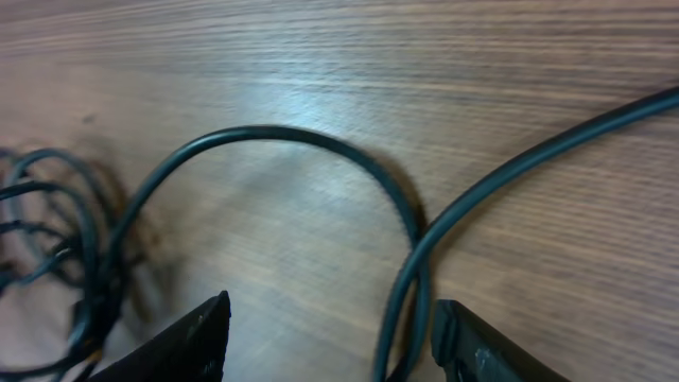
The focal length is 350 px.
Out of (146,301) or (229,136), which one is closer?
(229,136)

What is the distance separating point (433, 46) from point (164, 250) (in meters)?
0.17

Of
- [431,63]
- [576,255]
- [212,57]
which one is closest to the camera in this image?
[576,255]

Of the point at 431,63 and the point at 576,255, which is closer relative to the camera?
the point at 576,255

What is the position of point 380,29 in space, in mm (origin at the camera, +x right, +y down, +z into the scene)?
(18, -64, 137)

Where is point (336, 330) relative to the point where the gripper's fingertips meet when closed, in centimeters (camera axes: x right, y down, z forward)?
(0.0, 2.4, 4.9)

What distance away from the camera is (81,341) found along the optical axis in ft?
0.63

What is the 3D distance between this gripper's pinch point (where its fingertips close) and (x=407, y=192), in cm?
5.7

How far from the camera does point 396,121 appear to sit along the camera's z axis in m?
0.13

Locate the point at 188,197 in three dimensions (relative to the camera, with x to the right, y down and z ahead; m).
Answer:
(-0.078, 0.004, 0.181)

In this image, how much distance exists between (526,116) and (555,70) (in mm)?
17

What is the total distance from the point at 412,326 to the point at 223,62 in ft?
0.49

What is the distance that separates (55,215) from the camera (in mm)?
236

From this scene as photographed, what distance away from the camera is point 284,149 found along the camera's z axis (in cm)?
15.6

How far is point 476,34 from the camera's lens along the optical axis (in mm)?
122

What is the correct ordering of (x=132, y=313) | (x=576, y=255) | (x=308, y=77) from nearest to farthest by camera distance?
(x=576, y=255)
(x=308, y=77)
(x=132, y=313)

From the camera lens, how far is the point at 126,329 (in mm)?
201

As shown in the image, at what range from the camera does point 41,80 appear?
9.71 inches

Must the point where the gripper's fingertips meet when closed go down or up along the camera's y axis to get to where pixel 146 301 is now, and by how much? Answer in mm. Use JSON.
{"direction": "down", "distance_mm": 29}

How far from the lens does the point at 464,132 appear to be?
0.12 m

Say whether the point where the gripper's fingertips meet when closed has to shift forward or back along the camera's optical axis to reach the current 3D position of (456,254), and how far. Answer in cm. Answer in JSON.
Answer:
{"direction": "forward", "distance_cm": 2.9}

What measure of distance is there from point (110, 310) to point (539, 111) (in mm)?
237

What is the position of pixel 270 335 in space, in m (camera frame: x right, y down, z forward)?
(-0.030, 0.067, 0.158)

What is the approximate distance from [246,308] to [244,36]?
13.1 cm

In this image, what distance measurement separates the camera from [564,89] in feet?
0.36

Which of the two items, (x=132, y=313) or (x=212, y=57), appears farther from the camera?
(x=132, y=313)

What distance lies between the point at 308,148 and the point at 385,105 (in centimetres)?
3.8
